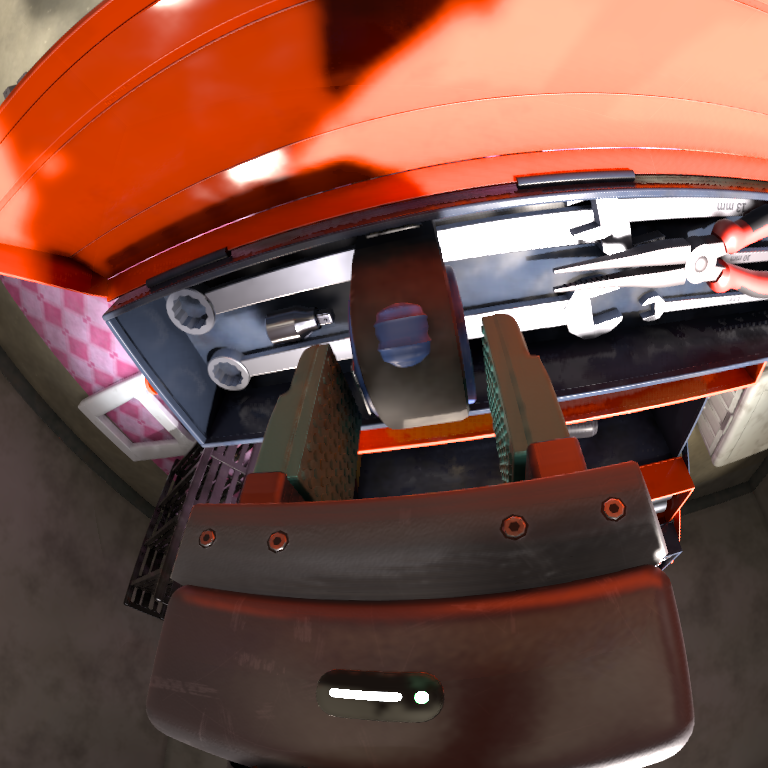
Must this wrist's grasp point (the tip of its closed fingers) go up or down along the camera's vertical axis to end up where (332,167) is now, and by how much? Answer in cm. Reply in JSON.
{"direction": "up", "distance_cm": 6.6}

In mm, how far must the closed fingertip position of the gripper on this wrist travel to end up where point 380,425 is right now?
55

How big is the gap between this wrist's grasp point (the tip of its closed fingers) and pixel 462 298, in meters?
0.066

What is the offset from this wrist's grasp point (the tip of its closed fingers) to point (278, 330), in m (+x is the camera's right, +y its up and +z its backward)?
(-0.061, 0.021, -0.045)

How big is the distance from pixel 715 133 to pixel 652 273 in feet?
0.228

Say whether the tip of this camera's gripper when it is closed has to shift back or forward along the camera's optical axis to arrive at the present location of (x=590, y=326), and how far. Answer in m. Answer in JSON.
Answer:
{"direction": "forward", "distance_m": 0.044}

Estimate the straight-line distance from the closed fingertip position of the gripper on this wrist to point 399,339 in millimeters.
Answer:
25

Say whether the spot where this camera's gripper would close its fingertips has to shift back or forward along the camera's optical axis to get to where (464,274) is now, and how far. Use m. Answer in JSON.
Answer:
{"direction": "forward", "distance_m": 0.038}

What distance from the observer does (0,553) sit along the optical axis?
1.113 m

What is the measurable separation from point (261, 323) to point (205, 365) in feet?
0.173

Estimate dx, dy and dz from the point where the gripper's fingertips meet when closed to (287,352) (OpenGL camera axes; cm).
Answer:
(-6.2, 1.3, -6.7)

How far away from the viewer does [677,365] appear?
15.3 cm

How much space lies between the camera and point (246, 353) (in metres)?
0.208

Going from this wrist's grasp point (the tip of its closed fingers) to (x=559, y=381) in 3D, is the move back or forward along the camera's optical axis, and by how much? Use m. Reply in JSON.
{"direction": "forward", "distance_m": 0.038}

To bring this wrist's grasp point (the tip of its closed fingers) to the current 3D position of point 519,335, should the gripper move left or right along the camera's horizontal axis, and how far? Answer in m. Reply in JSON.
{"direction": "right", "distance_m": 0.027}

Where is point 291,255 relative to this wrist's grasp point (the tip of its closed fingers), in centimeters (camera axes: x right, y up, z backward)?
(-5.3, 5.5, -3.5)

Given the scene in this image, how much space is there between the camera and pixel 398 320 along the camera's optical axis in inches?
4.23

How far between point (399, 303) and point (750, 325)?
0.730 ft

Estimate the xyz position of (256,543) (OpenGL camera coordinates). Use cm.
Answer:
(-2.5, -3.1, -6.7)

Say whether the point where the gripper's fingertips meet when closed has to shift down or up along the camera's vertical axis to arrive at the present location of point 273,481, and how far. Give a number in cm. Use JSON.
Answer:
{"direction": "down", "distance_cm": 2.7}
